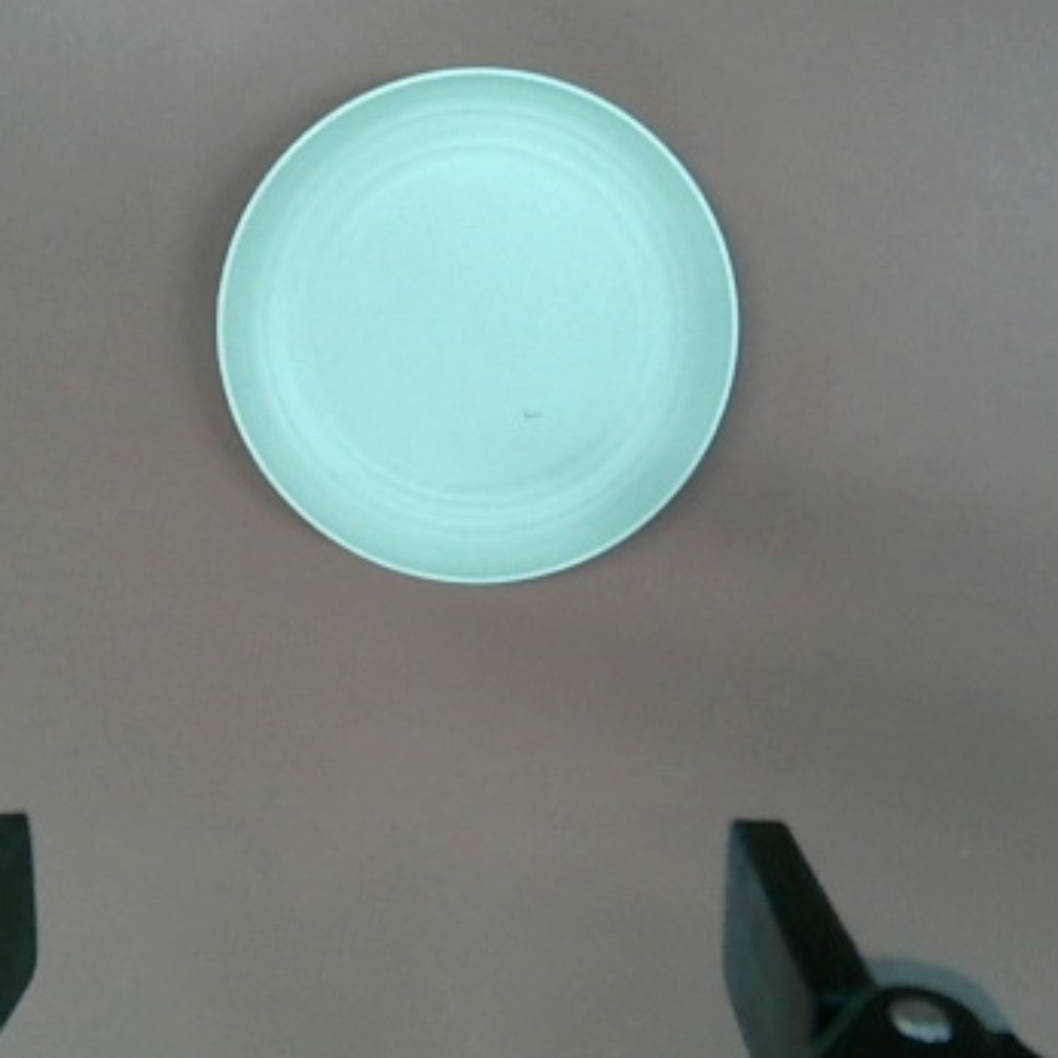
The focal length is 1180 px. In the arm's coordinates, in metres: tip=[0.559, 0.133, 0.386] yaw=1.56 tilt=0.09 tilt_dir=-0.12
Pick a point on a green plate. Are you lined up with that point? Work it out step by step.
Green plate: pixel (474, 327)
Spot straight below the gripper: (443, 381)
Error right in the image ~ 0.015 m
Error up in the image ~ 0.024 m
Image right, in the arm's axes = (cos(yaw), sin(yaw)) = (cos(1.56), sin(1.56)) = (0.011, 1.000)
Image up, in the arm's axes = (-sin(yaw), cos(yaw)) = (-1.000, 0.011)
Move = error right * image right + error up * image up = 0.015 * (0.011, 1.000) + 0.024 * (-1.000, 0.011) = (-0.024, 0.015) m
Goal = tip + move = (0.559, 0.133) + (-0.024, 0.015) = (0.535, 0.148) m
Length of the move = sqrt((-0.024)**2 + 0.015**2) = 0.028 m
Lined up (within 0.02 m)? 0.028 >= 0.02, so no
